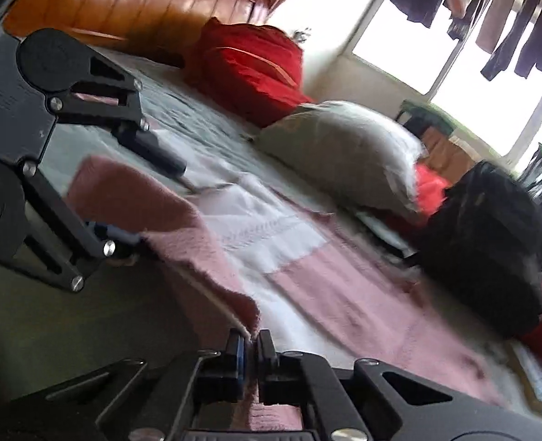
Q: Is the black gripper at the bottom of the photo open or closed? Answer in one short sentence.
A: The gripper is closed, pinching a piece of pink fabric.
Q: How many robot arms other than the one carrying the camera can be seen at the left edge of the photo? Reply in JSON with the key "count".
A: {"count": 1}
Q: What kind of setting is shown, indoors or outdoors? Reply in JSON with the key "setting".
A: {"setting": "indoors"}
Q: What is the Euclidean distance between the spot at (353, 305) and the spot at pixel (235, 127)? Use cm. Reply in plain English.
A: A straight line from the spot at (353, 305) to the spot at pixel (235, 127) would be 62.8 cm long.
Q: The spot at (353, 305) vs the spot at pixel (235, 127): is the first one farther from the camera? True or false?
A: false
